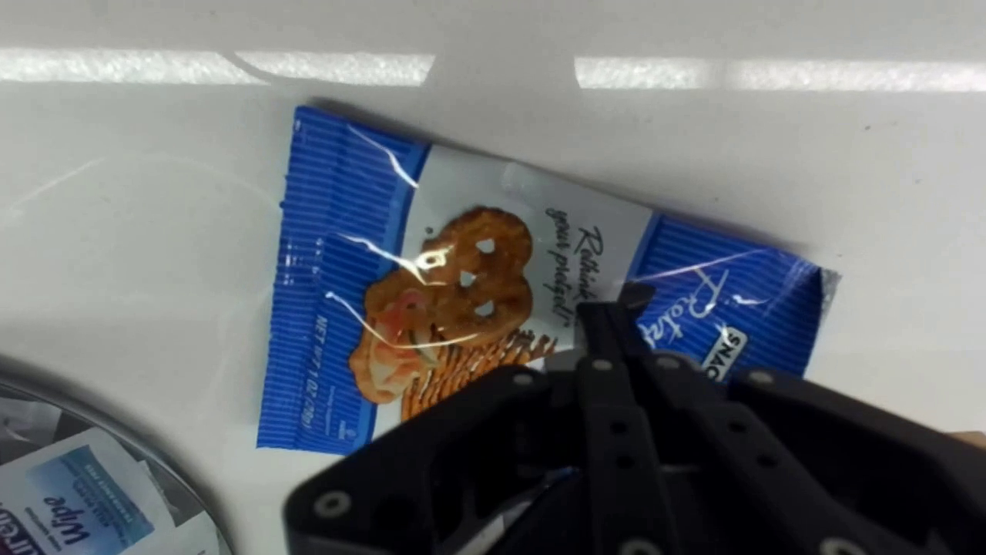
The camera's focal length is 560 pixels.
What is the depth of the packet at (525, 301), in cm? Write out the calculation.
Physical size: about 17.9 cm
Edge pixels: (277, 276), (816, 332)
Size in pixels = sqrt((816 - 277)^2 + (332 - 276)^2) = 542 px
Depth = focal length * physical size / size in pixels = 560 * 17.9 / 542 = 18.5 cm
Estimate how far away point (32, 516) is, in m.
0.17
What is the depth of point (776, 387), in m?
0.12
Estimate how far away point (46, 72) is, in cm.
15.6
